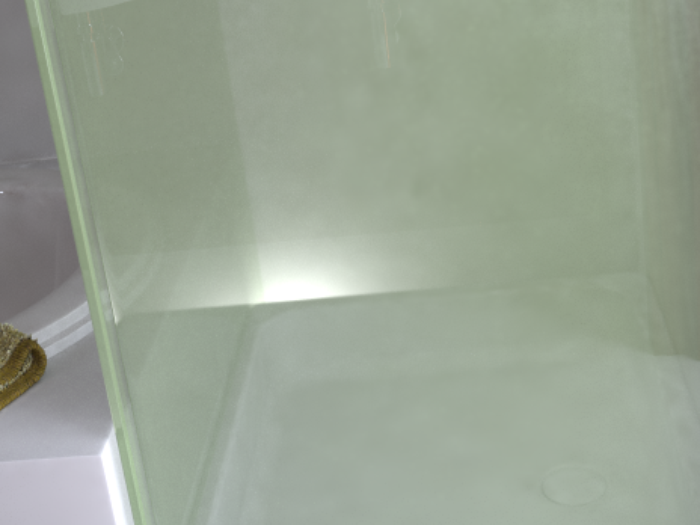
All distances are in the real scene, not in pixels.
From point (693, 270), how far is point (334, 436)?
1.53ft

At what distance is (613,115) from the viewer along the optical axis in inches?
56.6

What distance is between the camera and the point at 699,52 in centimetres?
140

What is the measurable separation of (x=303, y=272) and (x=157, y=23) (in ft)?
1.08

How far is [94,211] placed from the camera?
1.52 m

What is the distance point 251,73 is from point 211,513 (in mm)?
575

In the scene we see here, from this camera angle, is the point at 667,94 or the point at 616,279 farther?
the point at 616,279

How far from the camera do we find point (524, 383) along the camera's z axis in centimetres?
159

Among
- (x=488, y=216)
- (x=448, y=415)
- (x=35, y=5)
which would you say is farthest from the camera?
(x=448, y=415)

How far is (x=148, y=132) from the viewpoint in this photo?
1.48m

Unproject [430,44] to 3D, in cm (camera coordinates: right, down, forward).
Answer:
(9, -23, 141)

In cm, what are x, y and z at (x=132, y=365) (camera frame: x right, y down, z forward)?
(-26, 12, 161)

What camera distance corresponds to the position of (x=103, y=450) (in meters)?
1.60

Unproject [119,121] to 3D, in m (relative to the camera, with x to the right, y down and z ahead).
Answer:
(-0.25, -0.16, 1.47)

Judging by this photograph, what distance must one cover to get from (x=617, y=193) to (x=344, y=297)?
332 millimetres

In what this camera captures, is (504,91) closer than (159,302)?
Yes

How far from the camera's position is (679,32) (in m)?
1.39

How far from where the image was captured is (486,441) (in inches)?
63.9

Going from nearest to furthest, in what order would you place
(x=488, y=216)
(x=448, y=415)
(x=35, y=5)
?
(x=35, y=5), (x=488, y=216), (x=448, y=415)

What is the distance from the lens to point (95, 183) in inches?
59.3

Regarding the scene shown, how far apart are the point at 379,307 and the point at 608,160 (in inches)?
12.3

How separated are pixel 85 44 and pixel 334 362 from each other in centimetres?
47

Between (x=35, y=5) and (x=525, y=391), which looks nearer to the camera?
(x=35, y=5)
